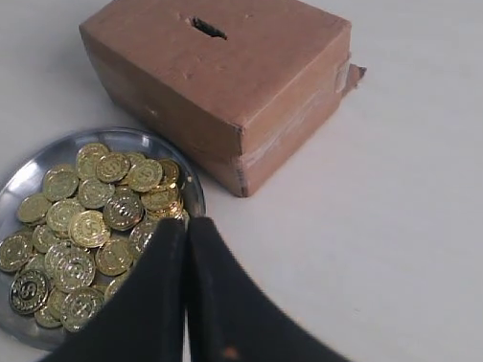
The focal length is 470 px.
In camera coordinates, the coin @ (x=28, y=294) has a depth of 38 cm.
The coin @ (x=28, y=294) is roughly 3 cm across.
The direct distance between the box @ (x=228, y=66) and the coin @ (x=28, y=294) works out to 24 cm.
From where the picture was taken, the plate is about 45 cm away.
